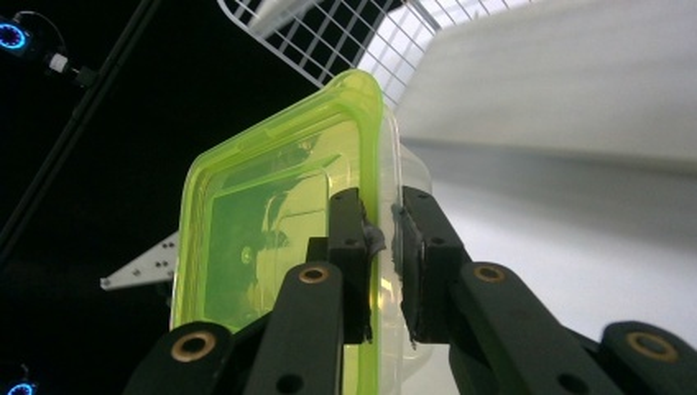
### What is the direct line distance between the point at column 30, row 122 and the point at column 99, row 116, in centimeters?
15.0 centimeters.

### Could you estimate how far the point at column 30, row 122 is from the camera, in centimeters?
90.7 centimeters.

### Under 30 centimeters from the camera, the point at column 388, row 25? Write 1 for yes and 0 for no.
0

